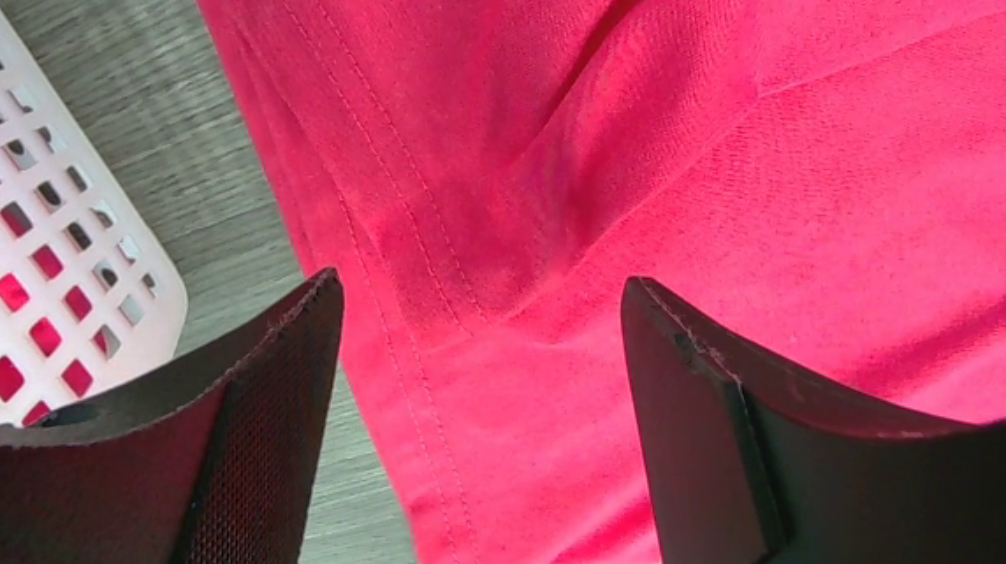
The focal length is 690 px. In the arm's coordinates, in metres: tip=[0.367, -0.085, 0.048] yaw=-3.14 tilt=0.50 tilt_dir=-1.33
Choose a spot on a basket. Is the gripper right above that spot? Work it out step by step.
Basket: pixel (62, 294)
Where the gripper would land: (501, 235)
Gap right in the picture: about -0.086 m
Gap up in the picture: about 0.003 m
Picture right, in the arm's axes = (cos(yaw), sin(yaw)) = (cos(-3.14), sin(-3.14)) = (-1.000, -0.002)
Picture up, in the arm's axes = (-sin(yaw), cos(yaw)) = (0.002, -1.000)
Move = gap right * picture right + gap up * picture up = -0.086 * (-1.000, -0.002) + 0.003 * (0.002, -1.000) = (0.086, -0.003) m
Goal = tip + move = (0.367, -0.085) + (0.086, -0.003) = (0.453, -0.088) m
Length of the move = sqrt(0.086^2 + (-0.003)^2) = 0.086 m
Lined up (within 0.02 m)? 0.086 >= 0.02, so no
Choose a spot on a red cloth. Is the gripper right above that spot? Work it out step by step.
Red cloth: pixel (718, 36)
Where the gripper would land: (501, 235)
Gap right in the picture: about 0.044 m
Gap up in the picture: about 0.053 m
Picture right, in the arm's axes = (cos(yaw), sin(yaw)) = (cos(-3.14), sin(-3.14)) = (-1.000, -0.002)
Picture up, in the arm's axes = (-sin(yaw), cos(yaw)) = (0.002, -1.000)
Move = gap right * picture right + gap up * picture up = 0.044 * (-1.000, -0.002) + 0.053 * (0.002, -1.000) = (-0.044, -0.053) m
Goal = tip + move = (0.367, -0.085) + (-0.044, -0.053) = (0.323, -0.138) m
Length of the move = sqrt((-0.044)^2 + (-0.053)^2) = 0.069 m
Lined up (within 0.02 m)? 0.069 >= 0.02, so no
